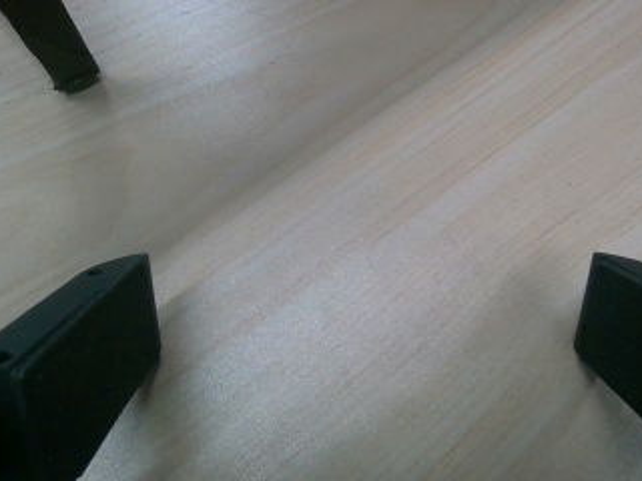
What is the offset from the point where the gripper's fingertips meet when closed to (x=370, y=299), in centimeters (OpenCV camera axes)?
(0.4, 1.1, 1.4)

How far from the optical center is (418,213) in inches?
5.38

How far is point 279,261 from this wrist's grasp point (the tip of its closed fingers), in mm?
29

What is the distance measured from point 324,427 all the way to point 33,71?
161mm

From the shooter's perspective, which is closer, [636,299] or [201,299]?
[636,299]

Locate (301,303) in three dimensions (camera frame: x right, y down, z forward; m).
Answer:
(-0.006, 0.018, 0.126)

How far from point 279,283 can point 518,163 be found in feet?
0.29

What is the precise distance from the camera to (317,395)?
0.379 ft

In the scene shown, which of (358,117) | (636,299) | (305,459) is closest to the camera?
(636,299)

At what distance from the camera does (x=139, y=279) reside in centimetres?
8.5

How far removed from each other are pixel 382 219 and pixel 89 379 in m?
0.09

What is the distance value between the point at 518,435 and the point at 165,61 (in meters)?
0.17

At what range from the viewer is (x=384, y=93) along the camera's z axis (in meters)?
0.15

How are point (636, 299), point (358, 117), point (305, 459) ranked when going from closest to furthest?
1. point (636, 299)
2. point (305, 459)
3. point (358, 117)

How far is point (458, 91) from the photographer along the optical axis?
6.10 inches

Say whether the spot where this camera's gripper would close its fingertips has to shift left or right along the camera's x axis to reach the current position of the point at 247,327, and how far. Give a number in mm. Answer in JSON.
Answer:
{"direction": "left", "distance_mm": 31}

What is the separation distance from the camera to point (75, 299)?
72 millimetres

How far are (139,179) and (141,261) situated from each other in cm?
6.5

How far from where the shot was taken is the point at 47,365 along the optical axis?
6.1cm

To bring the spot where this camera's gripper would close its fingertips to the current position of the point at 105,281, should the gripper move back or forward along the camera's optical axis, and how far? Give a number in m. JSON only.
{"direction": "back", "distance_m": 0.034}

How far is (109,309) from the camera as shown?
0.248 ft

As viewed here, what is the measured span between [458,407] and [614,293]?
5.0 centimetres

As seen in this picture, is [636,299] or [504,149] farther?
[504,149]

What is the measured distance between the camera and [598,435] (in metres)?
0.09

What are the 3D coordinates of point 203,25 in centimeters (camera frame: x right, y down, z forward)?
(-4.6, -8.4, 16.7)

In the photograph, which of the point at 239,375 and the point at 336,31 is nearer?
the point at 239,375

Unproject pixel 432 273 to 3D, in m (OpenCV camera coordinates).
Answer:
(0.033, 0.010, 0.129)
